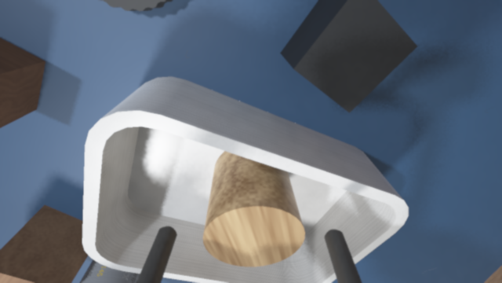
Ignoring sideways offset, the cube near (347, 49) is ahead of the fingertips along the tool axis by 28 millimetres.
The gap from the gripper tips to the block near (44, 250) is around 176 millimetres.
To bring the tool in line with the tray near (179, 178), nudge it left.
The lateral correction needed for the cube near (347, 49) is to the right.
The gripper's remaining advance to be level with the tray near (179, 178) is 57 millimetres.
